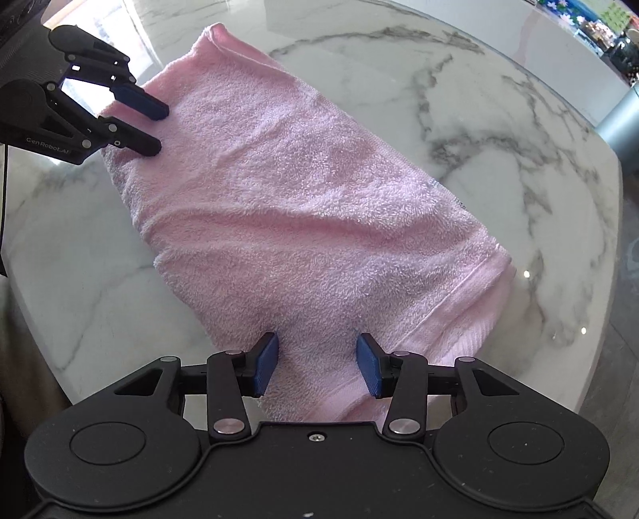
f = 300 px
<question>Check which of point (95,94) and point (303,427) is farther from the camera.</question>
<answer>Probably point (95,94).</answer>
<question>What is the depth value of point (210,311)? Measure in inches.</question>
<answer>About 6.0 inches.</answer>
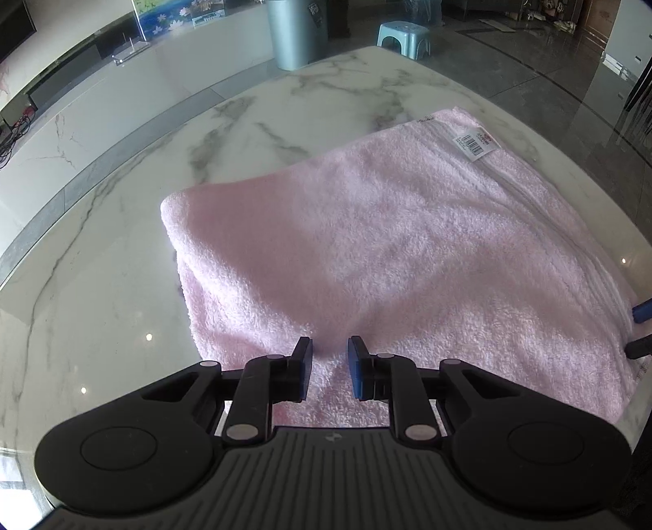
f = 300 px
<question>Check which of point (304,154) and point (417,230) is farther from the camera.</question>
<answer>Probably point (304,154).</answer>
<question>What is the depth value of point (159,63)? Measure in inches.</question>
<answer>About 28.4 inches.</answer>
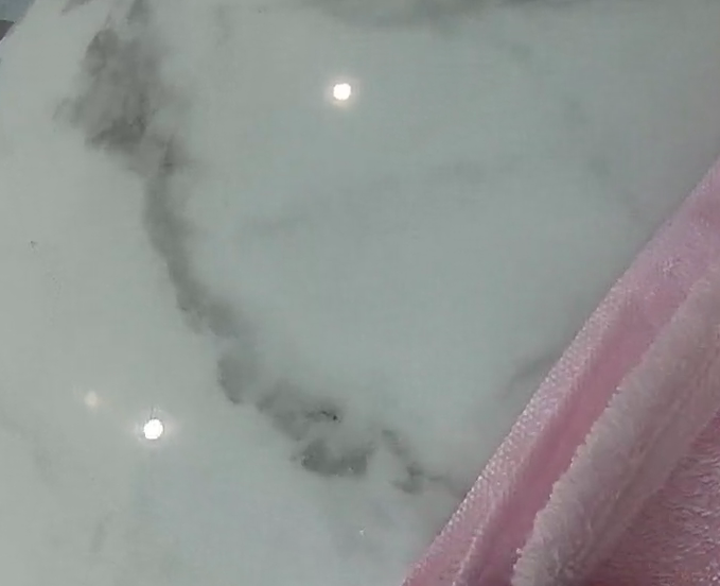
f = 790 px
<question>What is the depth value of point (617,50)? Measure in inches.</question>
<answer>About 8.4 inches.</answer>
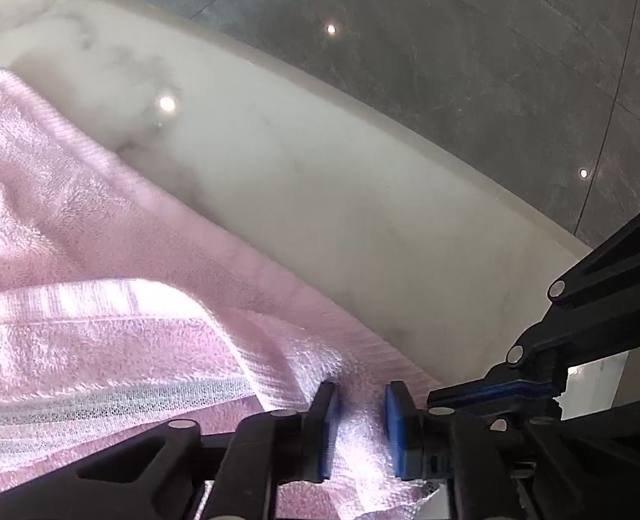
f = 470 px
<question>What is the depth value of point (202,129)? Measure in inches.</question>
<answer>About 8.7 inches.</answer>
